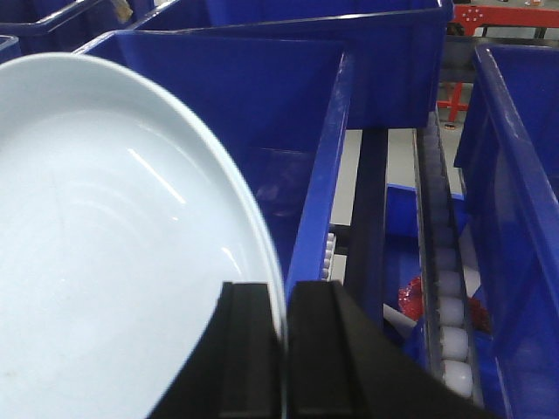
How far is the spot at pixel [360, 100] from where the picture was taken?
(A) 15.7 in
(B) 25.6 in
(B) 25.6 in
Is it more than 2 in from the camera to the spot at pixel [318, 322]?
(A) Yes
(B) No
(A) Yes
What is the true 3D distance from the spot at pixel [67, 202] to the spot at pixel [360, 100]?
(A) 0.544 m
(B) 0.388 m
(A) 0.544 m
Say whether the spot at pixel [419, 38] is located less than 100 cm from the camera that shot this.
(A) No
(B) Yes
(B) Yes
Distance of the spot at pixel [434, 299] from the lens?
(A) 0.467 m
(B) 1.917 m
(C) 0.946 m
(A) 0.467 m
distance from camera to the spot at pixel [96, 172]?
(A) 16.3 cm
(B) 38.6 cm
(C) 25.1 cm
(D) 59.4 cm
(A) 16.3 cm
